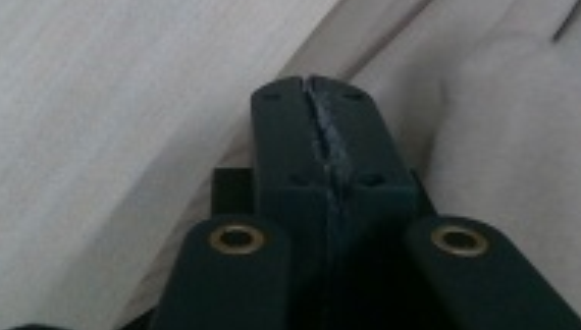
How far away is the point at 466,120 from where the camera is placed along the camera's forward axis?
0.106 meters

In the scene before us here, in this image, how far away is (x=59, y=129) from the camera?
0.391ft

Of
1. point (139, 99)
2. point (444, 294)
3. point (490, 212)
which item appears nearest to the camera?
point (444, 294)

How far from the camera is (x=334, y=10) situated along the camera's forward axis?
127mm

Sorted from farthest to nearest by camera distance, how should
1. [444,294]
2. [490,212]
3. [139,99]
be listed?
[139,99] → [490,212] → [444,294]

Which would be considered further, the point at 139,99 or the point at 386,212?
the point at 139,99

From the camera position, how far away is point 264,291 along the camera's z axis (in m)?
0.065

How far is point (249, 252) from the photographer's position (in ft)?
0.231

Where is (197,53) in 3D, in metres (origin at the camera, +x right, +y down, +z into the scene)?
(-0.018, -0.022, 0.127)

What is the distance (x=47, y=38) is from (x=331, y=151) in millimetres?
68

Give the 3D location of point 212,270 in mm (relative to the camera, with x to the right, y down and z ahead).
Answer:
(-8, 10, 67)

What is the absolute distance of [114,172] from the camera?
0.391ft

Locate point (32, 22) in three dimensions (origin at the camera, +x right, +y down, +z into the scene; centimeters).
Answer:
(-5.0, -2.7, 12.3)

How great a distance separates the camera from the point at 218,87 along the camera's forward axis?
0.126 m

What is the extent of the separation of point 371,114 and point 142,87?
0.051 m

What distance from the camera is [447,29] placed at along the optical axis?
0.118 metres

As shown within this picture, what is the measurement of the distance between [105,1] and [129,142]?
0.029 meters

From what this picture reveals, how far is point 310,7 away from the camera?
133 mm

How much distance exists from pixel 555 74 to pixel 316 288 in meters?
0.059

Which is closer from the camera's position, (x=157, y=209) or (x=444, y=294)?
(x=444, y=294)

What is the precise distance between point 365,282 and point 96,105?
0.216 feet

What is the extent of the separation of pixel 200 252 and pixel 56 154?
2.35 inches

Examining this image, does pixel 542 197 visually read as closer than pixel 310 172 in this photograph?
No
